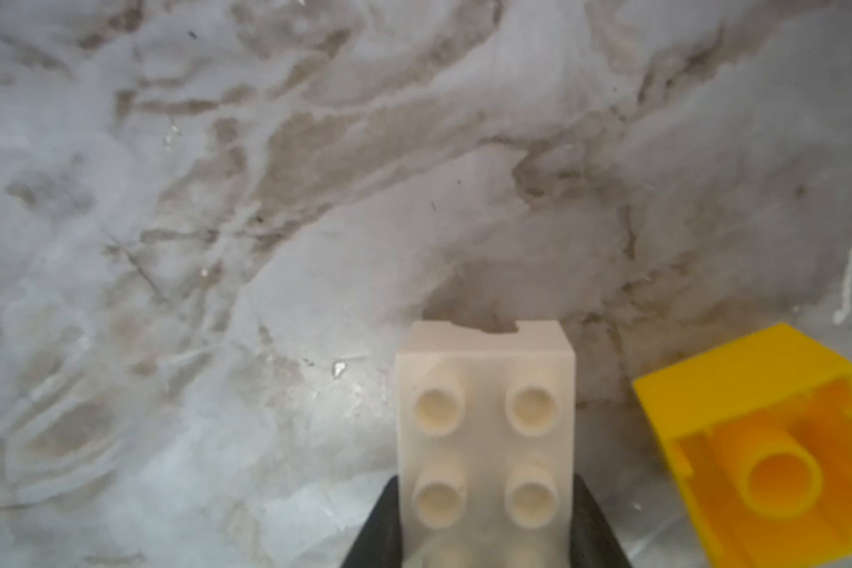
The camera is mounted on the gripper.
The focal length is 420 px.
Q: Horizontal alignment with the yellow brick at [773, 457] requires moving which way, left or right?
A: right
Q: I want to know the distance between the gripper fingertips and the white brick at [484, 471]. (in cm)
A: about 2.6 centimeters
